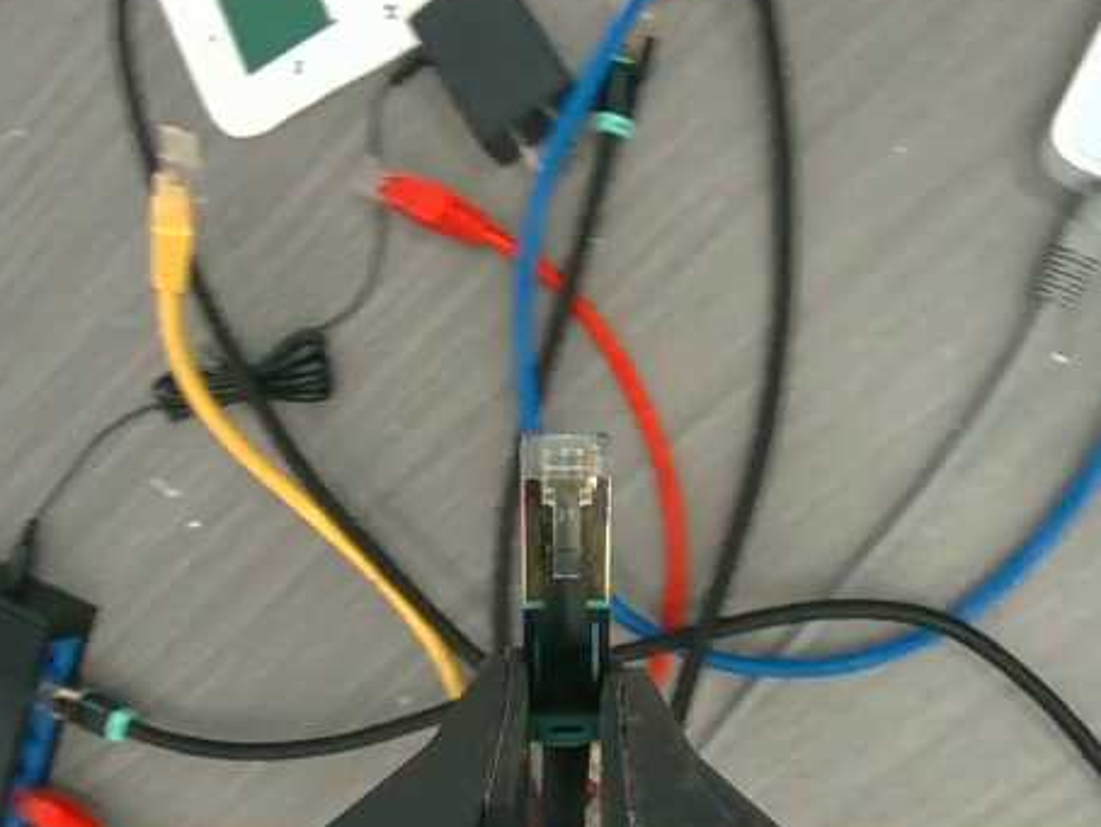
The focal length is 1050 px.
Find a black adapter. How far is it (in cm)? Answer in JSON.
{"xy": [495, 61], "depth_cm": 31.6}
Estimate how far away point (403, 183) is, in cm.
33.3
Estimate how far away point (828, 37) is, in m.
0.316
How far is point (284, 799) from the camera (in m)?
0.382
